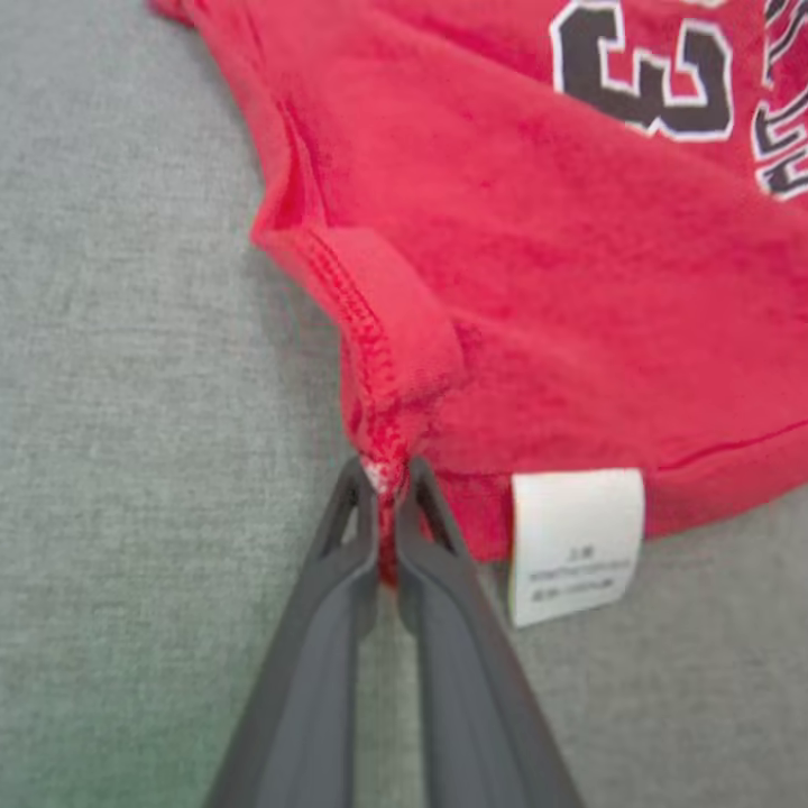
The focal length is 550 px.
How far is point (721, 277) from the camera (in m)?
0.149
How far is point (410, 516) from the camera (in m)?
0.086
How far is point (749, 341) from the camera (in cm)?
14.4
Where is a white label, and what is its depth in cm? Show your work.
Position in the image: (577, 545)
Endpoints: (576, 471), (576, 612)
Apparent span = 612 - 471 = 141 px
Real span ≈ 2.8 cm
Distance from the camera = focal length * real span / apparent span = 550 * 2.8 / 141 = 10.9 cm
